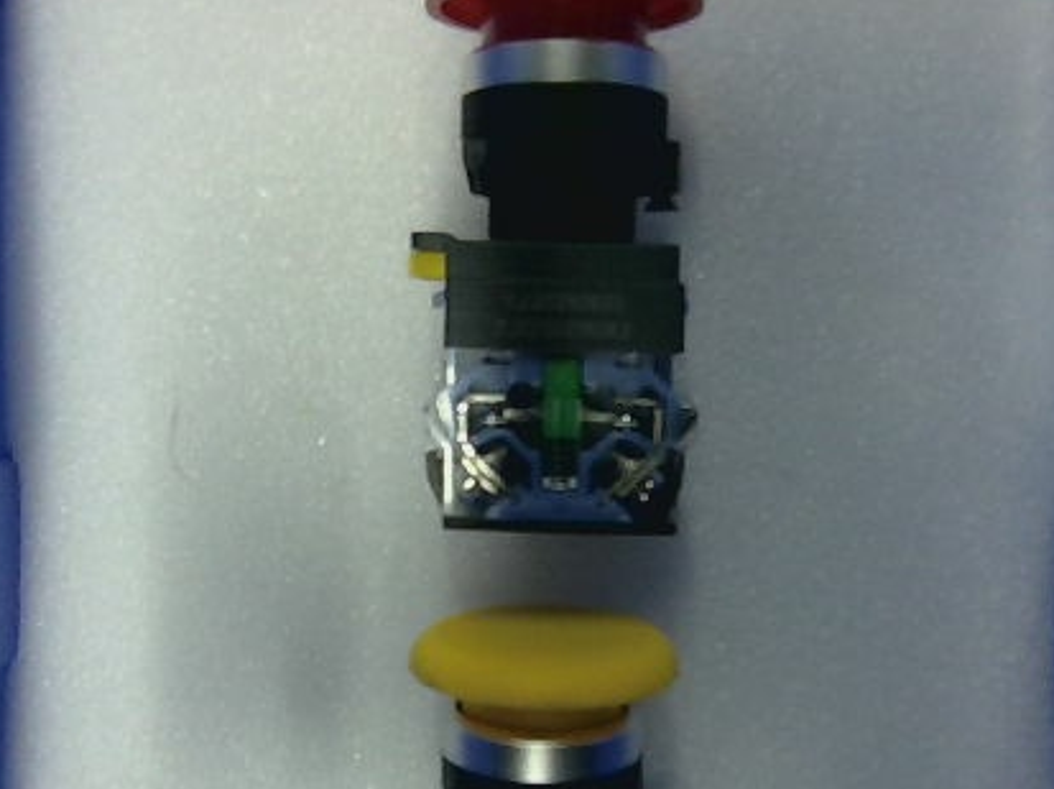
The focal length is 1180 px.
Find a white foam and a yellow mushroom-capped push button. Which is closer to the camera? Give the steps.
White foam: pixel (238, 80), depth ≈ 18.7 cm
Yellow mushroom-capped push button: pixel (544, 660), depth ≈ 16.3 cm
Depths: 16.3 < 18.7
Closer: yellow mushroom-capped push button
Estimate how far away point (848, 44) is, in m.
0.185
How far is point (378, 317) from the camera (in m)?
0.189
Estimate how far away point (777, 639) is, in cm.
19.1
